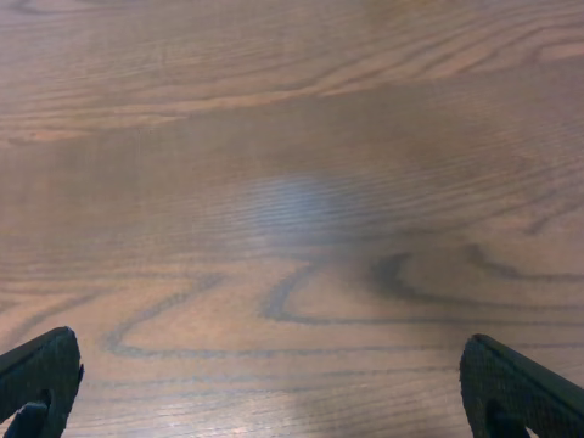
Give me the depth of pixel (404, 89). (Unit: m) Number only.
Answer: 0.406
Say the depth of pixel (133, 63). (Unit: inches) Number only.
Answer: 17.8
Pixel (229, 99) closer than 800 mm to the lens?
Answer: yep
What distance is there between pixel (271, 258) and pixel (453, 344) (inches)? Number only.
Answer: 6.1
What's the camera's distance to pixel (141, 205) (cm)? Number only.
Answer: 37.3
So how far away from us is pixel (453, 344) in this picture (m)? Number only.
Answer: 0.305
